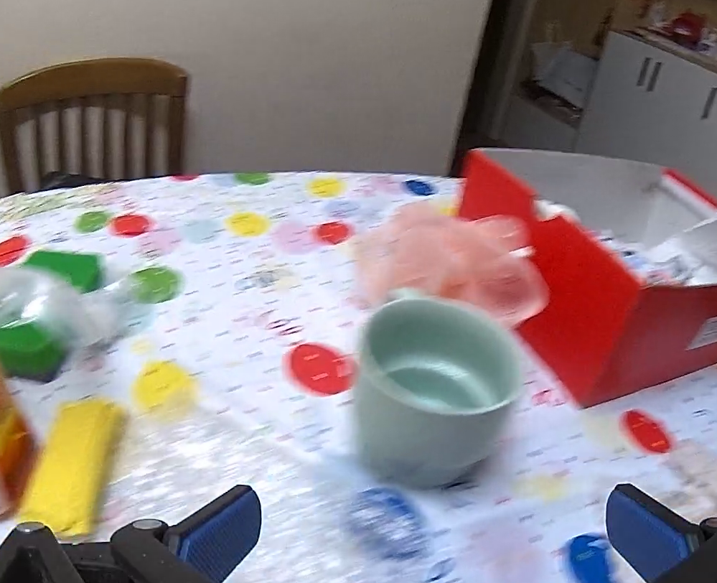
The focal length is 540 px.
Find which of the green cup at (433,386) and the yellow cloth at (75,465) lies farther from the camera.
The green cup.
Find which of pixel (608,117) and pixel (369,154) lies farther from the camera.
Pixel (608,117).
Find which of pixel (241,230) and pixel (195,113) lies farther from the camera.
Pixel (195,113).
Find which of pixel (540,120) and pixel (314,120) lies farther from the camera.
Pixel (540,120).
